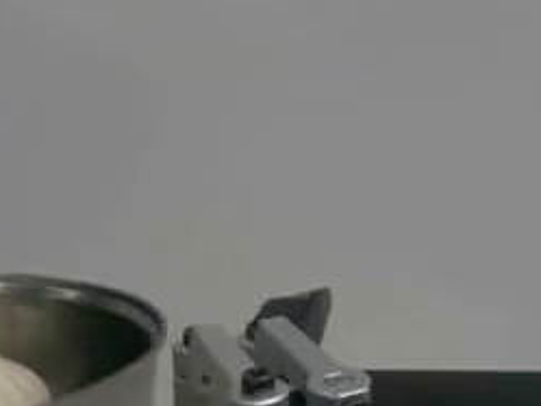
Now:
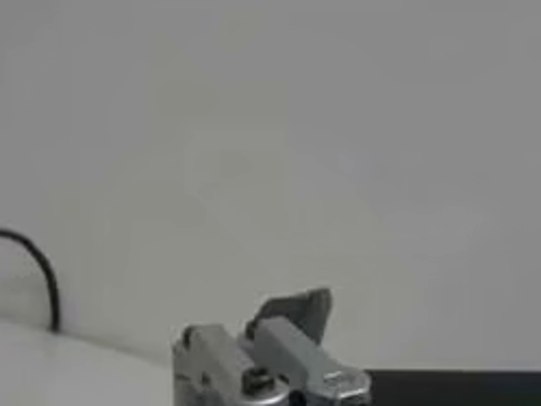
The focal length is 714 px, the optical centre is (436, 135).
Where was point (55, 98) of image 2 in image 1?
[252, 284]
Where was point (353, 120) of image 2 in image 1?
[535, 291]
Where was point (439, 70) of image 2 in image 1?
out of view
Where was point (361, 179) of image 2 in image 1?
out of view
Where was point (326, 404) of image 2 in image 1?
on the gripper
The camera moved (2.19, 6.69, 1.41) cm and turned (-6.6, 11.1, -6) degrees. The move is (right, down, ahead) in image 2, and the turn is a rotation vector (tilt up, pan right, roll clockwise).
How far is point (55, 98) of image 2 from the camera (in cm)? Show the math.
In image 1: (252, 284)
Lens distortion: small
With the camera's turn undone = (252, 284) rotated by (6.6, -11.1, 6) degrees = (88, 179)
Disparity in y = 179 - 98 = 81 px
Pixels from centre = 179 - 135 = 44 px
Depth = (focal length * move down - pixels from centre * move ahead) / disparity = (714 * 6.69 - 44 * 1.41) / 81 = (4776.66 - 62.04) / 81 = 4714.62 / 81 = 58.2 cm
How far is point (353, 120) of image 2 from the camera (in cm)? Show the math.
In image 1: (535, 291)
Lens distortion: small
With the camera's turn undone = (535, 291) rotated by (6.6, -11.1, 6) degrees = (383, 208)
Disparity in y = 208 - 120 = 88 px
Pixels from centre = 208 - 135 = 73 px
Depth = (focal length * move down - pixels from centre * move ahead) / disparity = (714 * 6.69 - 73 * 1.41) / 88 = (4776.66 - 102.93) / 88 = 4673.73 / 88 = 53.1 cm
